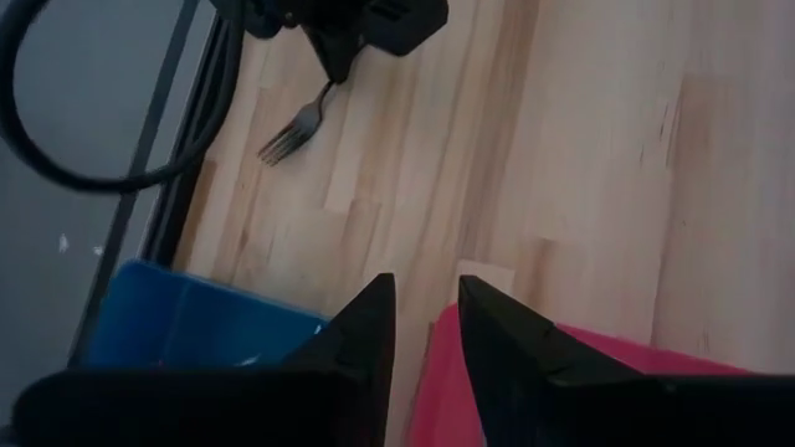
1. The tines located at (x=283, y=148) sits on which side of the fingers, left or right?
left
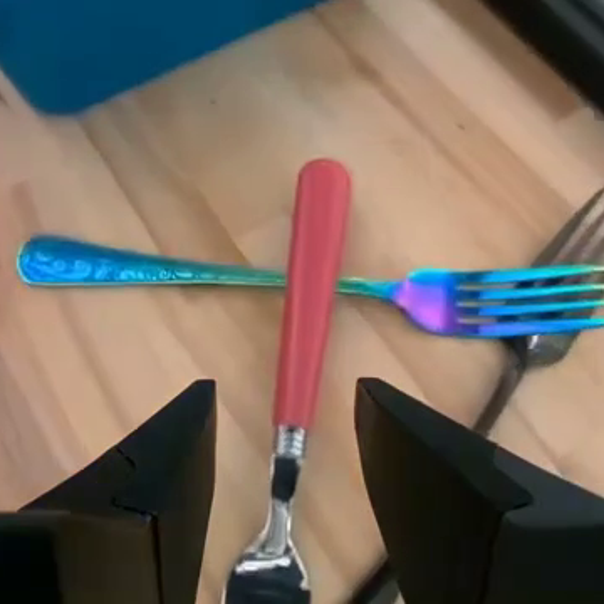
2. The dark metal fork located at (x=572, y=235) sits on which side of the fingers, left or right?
right
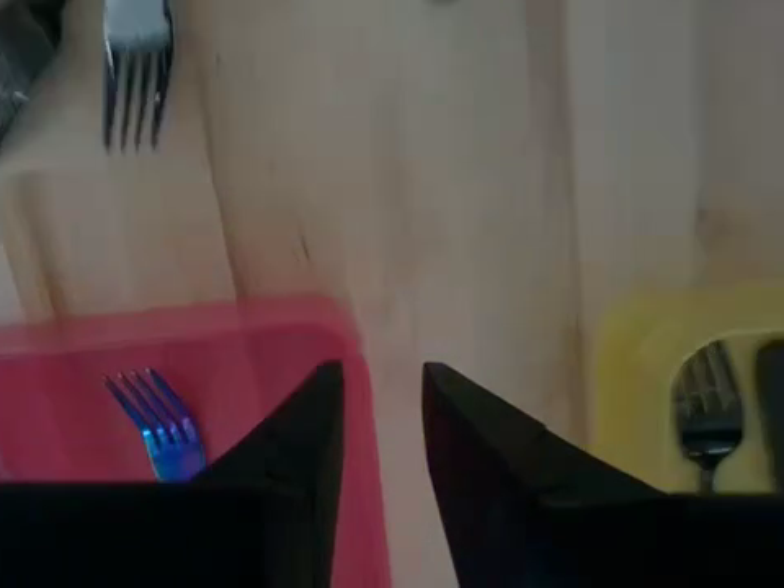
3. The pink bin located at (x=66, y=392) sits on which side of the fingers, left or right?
left
